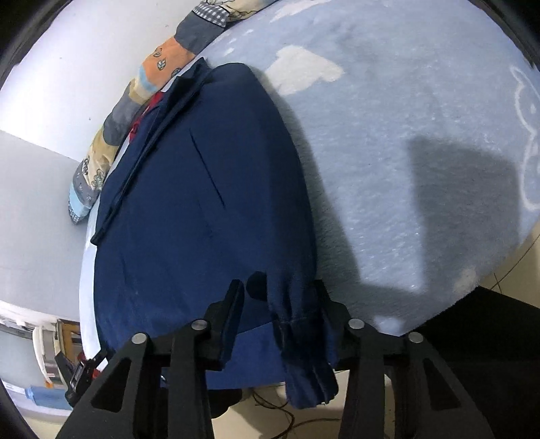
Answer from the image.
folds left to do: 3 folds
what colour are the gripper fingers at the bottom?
The gripper fingers are black.
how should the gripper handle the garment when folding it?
Pinch the fabric gently near an edge and move slowly so it doesn't bunch up.
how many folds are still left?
There are 3 folds left to do.
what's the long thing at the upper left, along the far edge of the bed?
It's a long patchwork bolster pillow.
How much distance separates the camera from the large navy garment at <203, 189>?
17 centimetres
